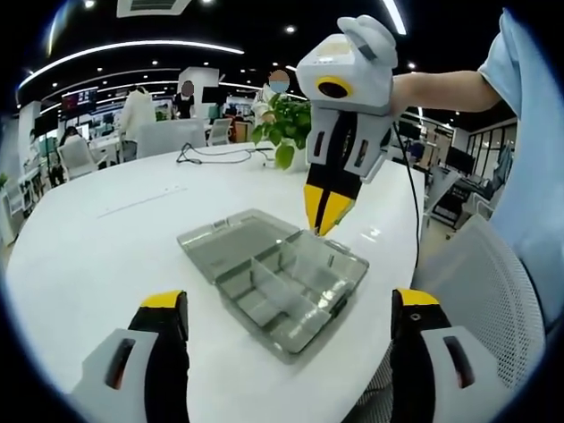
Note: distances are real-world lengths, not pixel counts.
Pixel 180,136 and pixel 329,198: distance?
46.1 inches

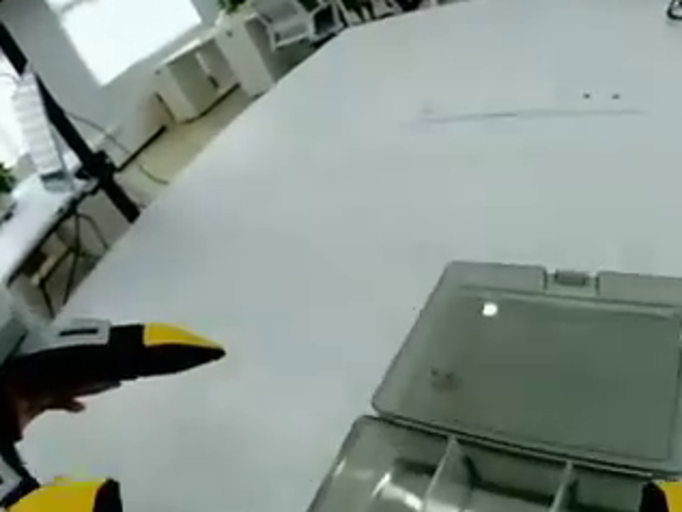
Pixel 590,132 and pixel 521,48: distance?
11.5 inches

